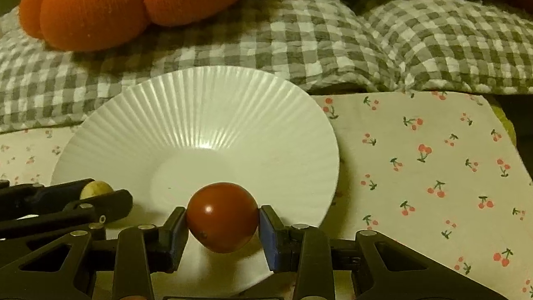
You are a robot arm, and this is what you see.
[INFO] the red tomato-like fruit aperture needed: 3 cm.
[INFO] the cherry-print cloth at <434, 173> to the white ribbed plate at <178, 132> straight line: 22 cm.
